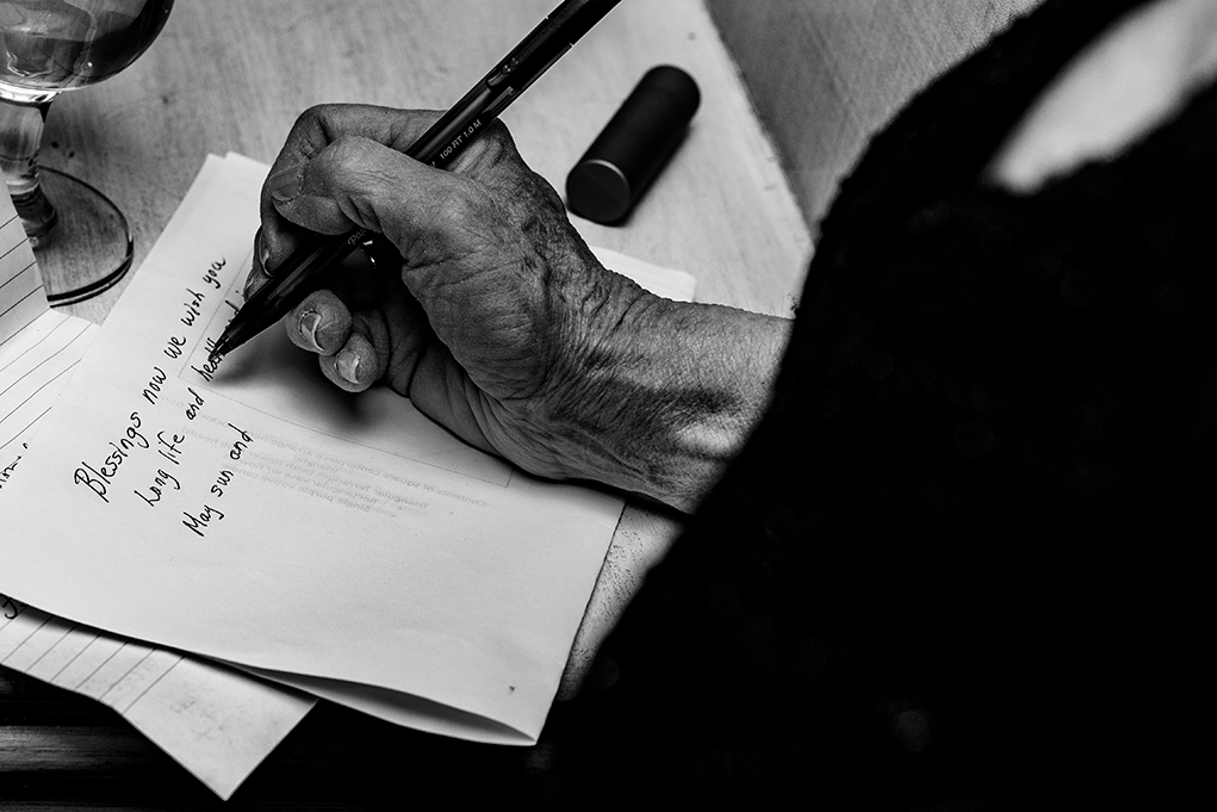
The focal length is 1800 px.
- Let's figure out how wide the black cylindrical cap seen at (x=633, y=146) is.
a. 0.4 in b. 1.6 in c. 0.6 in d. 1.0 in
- d.
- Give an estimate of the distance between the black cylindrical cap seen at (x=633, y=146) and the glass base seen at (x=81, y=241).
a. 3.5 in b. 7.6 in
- b.
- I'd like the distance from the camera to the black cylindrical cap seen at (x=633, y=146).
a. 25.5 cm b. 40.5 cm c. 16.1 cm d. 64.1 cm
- d.
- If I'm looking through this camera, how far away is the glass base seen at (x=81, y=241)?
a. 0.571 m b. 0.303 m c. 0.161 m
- a.
